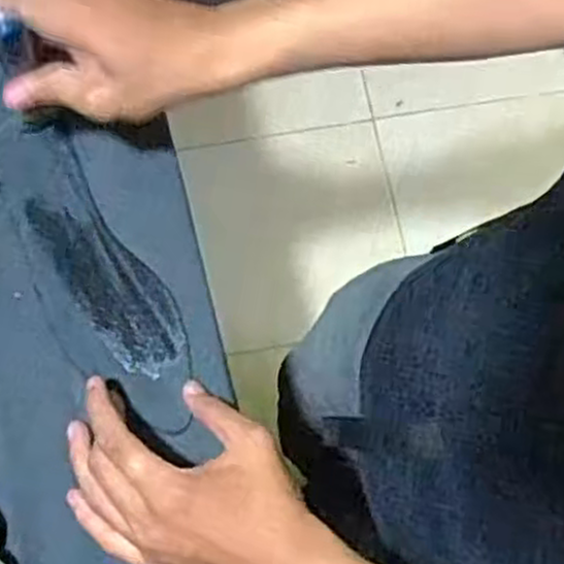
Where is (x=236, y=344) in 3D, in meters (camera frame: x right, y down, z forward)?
(-0.085, 0.114, 1.438)

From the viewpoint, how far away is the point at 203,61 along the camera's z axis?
1.420 ft

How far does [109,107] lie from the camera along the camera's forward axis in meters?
0.439

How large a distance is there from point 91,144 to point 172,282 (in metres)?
0.111

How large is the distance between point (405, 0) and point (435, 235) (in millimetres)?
1018

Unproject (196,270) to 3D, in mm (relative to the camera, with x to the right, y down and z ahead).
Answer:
(-58, -8, 527)

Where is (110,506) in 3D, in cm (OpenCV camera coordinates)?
(-9.7, 12.7, 44.4)

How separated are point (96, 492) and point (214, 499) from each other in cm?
7.5

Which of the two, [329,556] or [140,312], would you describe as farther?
[140,312]

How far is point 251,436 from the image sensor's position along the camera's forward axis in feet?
1.485

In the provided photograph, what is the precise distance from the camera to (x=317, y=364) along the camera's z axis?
2.471 feet

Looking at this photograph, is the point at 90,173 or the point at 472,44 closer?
the point at 472,44

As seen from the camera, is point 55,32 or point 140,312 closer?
point 55,32

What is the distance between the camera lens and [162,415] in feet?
1.615

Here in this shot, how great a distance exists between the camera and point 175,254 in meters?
0.526

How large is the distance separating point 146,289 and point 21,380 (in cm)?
10.1

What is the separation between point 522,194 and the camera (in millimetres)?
1597

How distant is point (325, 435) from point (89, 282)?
0.252m

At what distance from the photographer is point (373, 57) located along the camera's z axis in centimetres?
43.5

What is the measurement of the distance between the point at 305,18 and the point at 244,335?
1.047 meters

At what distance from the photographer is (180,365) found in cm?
50.0
